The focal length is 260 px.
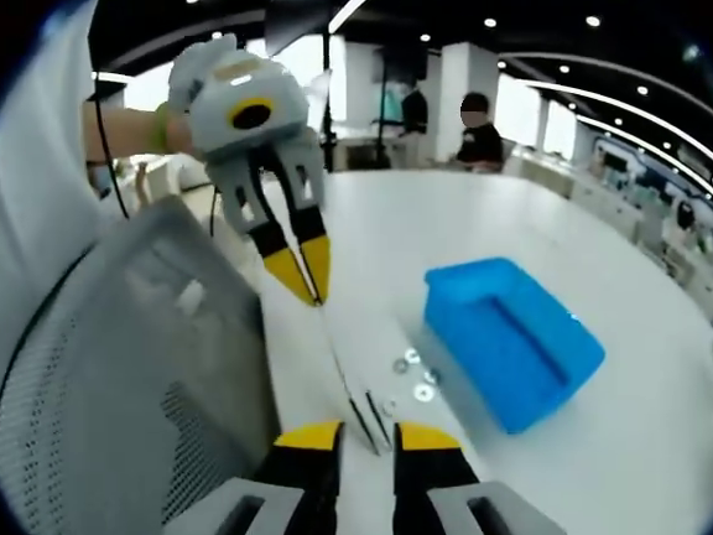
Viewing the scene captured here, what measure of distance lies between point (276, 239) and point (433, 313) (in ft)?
0.535

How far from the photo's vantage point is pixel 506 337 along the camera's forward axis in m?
0.238

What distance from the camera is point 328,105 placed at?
0.841m

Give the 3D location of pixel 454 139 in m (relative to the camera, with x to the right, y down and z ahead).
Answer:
(1.465, -1.994, 3.464)

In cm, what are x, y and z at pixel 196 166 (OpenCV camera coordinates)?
(-252.5, -165.7, 337.3)

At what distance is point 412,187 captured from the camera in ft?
2.257

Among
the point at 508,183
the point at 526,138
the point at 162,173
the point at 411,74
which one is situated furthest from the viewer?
the point at 526,138

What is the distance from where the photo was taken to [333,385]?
202 millimetres

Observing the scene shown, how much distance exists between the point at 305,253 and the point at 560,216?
82.6 centimetres

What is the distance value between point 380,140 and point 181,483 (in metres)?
1.957

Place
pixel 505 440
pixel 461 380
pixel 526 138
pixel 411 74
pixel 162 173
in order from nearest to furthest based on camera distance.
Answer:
pixel 505 440 → pixel 461 380 → pixel 411 74 → pixel 162 173 → pixel 526 138

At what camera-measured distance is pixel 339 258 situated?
1.213 ft

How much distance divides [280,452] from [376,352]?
172 millimetres

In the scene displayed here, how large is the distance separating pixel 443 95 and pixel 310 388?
4.442 meters

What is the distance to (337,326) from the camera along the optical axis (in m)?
0.260

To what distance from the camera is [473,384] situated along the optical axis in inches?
7.73

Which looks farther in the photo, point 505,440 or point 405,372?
point 405,372

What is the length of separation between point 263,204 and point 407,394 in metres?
0.186

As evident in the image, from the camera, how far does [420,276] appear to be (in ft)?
1.095

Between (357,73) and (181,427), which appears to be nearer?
(181,427)

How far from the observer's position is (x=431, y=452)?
0.069m

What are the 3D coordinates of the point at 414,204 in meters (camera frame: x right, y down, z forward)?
(0.126, -0.141, 0.562)

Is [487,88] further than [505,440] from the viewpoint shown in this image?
Yes
